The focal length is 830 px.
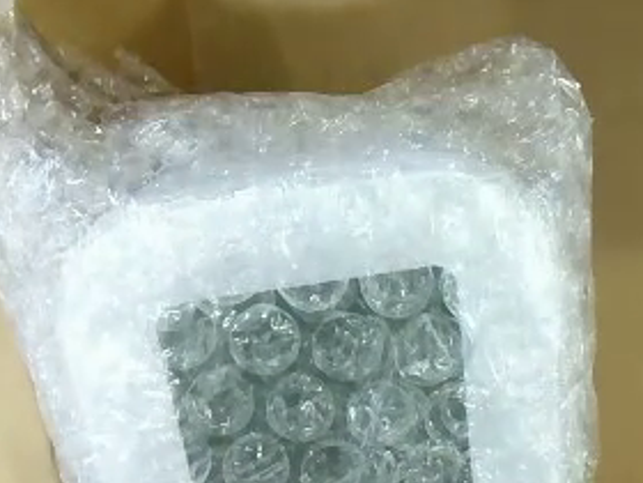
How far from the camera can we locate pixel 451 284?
103mm

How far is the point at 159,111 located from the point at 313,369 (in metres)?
0.04

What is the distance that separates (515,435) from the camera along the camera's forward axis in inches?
4.25

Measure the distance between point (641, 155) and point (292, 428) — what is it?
0.12 metres

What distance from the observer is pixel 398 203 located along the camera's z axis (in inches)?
3.96

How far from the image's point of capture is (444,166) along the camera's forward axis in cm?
10.1

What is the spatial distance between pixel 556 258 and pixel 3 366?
0.313 ft

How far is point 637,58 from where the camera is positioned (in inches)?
7.11

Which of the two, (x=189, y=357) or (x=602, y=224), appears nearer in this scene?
(x=189, y=357)

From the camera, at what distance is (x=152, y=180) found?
0.10m

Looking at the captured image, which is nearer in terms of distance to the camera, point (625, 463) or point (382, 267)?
point (382, 267)

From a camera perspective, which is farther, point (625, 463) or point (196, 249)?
point (625, 463)

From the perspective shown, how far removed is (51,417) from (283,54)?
4.55 inches

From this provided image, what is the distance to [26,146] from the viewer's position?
10.5 centimetres

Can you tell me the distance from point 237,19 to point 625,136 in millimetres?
96

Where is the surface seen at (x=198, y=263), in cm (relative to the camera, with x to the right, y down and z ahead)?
(-1.5, 0.3, 10.1)

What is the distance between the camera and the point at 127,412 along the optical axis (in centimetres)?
10.4

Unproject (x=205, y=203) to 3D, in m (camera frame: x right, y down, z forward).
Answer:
(-0.014, -0.005, 0.100)

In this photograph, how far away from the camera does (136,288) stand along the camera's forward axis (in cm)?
10.1

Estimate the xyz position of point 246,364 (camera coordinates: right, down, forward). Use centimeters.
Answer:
(-0.9, 1.5, 10.3)

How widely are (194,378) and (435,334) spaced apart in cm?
3.1
